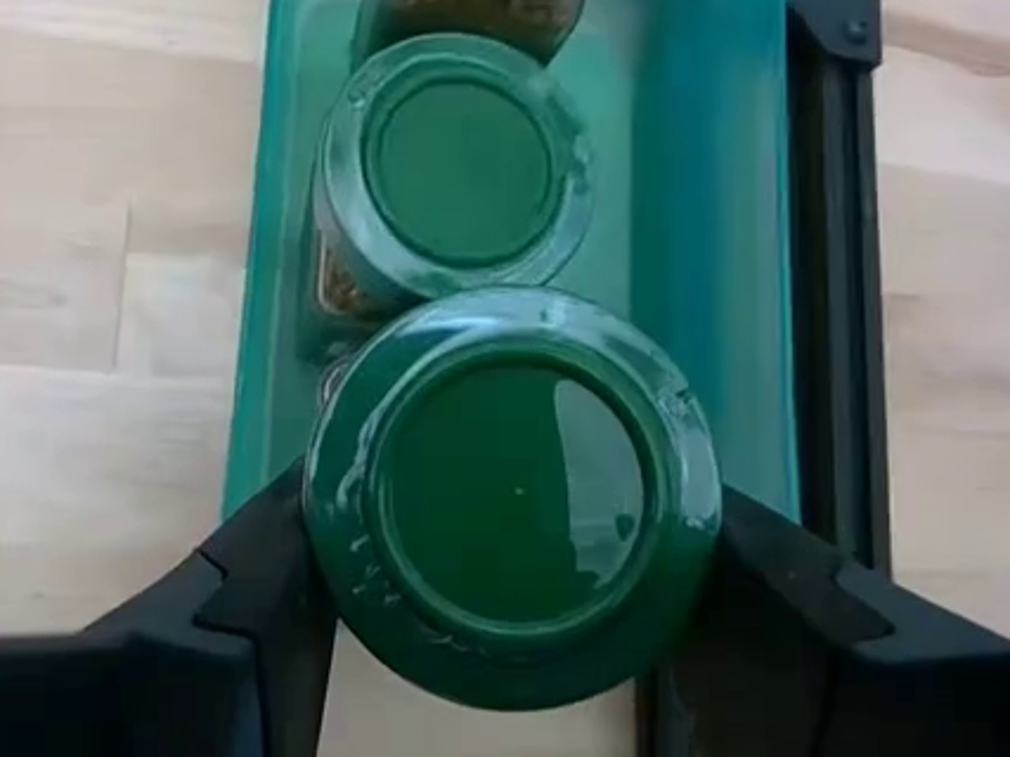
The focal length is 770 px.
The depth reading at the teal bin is 23.9 centimetres.
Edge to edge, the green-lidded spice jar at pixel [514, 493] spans 4.3 centimetres.
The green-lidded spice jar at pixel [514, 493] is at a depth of 7.8 centimetres.
